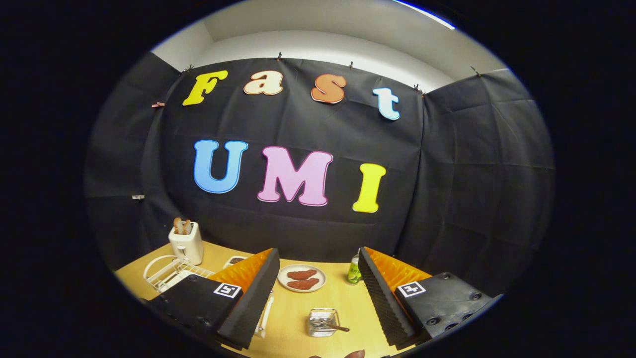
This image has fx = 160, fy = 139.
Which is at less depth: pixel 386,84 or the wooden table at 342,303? the wooden table at 342,303
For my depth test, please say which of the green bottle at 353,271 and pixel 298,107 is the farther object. pixel 298,107
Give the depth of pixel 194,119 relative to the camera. 66.3 centimetres
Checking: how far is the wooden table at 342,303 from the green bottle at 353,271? 16.1 centimetres
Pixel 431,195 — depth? 83.6 centimetres
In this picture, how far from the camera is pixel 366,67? 86.2 centimetres
